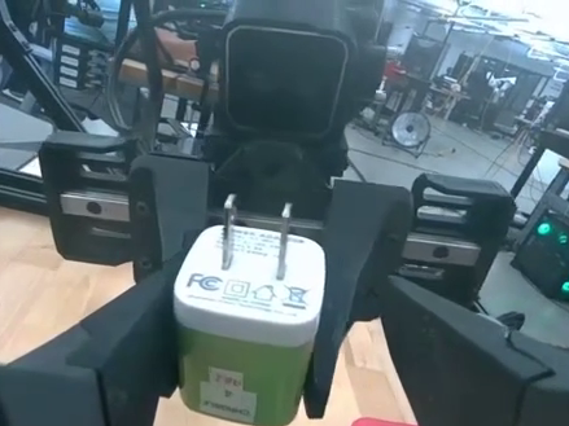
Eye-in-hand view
The green-and-white plug charger at (249, 284), relative to the gripper: left side or right side? Use a full sentence.
To line up with the green-and-white plug charger at (249, 284), the gripper must shift left.
Identify whether the end effector should move up or down in the wrist image to point at the green-and-white plug charger at (249, 284). Use a full sentence.
Pointing the TCP at the green-and-white plug charger at (249, 284) means moving it in the image up.
